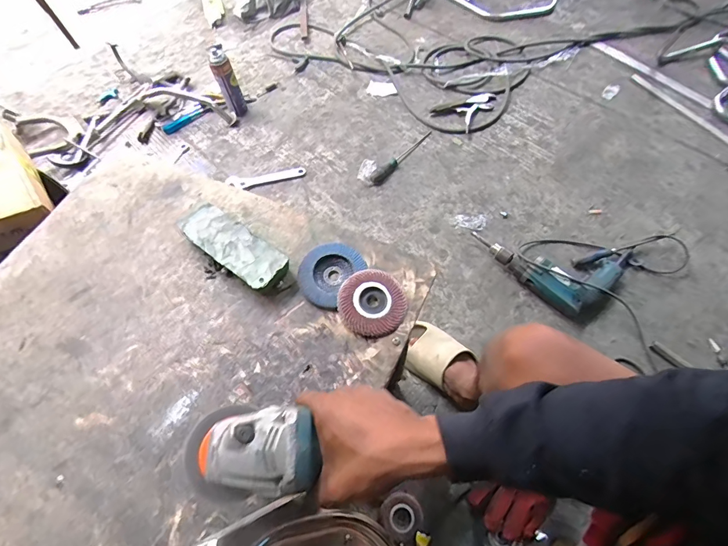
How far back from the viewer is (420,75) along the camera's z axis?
55.82 inches

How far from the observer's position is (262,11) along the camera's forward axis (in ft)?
5.726

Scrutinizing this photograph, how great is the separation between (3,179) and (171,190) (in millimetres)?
623

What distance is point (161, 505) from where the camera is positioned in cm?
41.7

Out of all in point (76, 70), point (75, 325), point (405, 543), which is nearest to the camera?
point (75, 325)

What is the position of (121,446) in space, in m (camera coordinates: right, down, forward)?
(-0.287, 0.206, 0.443)

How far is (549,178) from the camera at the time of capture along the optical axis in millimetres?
1154

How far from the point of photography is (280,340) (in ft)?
1.619

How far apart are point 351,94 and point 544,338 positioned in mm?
1271

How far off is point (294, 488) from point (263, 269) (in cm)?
27.8

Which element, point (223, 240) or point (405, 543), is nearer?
point (223, 240)

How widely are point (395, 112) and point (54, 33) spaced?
1.623 metres

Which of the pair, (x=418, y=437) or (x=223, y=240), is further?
(x=223, y=240)

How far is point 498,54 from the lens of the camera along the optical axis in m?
1.496

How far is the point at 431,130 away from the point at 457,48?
522mm

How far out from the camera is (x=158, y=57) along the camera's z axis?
166.6 centimetres

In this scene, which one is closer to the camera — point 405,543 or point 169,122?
point 405,543

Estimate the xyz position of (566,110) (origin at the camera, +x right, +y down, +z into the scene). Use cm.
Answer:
(72.0, -57.8, 132.8)

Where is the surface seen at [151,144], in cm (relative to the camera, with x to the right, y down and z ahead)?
(-76.4, -46.0, 134.5)

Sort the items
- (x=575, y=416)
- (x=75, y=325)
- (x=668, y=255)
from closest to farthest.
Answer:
(x=575, y=416)
(x=75, y=325)
(x=668, y=255)

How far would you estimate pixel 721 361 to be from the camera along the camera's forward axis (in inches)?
34.37

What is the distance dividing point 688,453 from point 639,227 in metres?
1.086

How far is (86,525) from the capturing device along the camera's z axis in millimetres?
412
